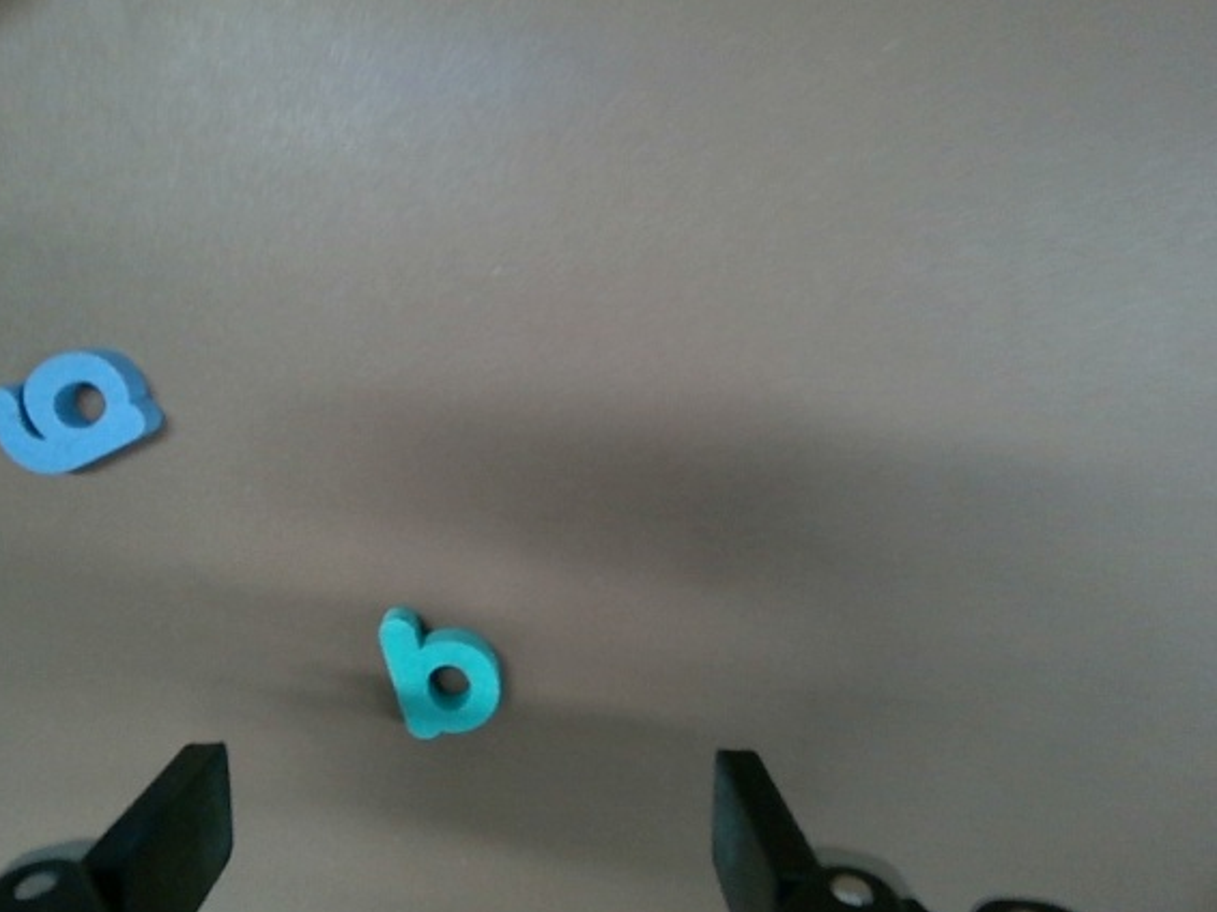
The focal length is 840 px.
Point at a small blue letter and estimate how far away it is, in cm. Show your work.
Location: (74, 416)
Edge pixels: (1, 444), (144, 376)
Size in the image = sqrt((144 - 1)^2 + (444 - 376)^2) = 158 px
Actual size ≈ 3.4 cm
Depth = focal length * actual size / size in the image = 840 * 3.4 / 158 = 18.1 cm
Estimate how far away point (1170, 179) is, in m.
0.181
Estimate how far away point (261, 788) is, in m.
0.210
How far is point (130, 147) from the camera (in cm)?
17.8
